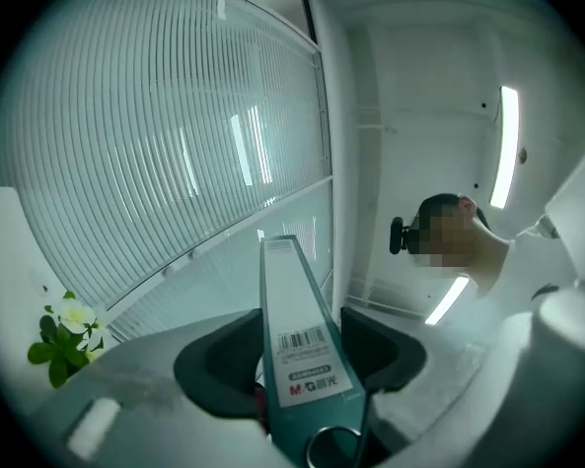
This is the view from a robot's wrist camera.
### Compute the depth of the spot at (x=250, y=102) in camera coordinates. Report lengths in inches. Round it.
19 in

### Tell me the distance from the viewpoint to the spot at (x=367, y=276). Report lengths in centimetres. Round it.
246 cm

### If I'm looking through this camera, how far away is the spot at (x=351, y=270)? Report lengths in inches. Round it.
100 in

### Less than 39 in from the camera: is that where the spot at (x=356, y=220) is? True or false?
False

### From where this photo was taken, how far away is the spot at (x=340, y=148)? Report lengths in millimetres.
1210 mm

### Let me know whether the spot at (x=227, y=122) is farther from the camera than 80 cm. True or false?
False

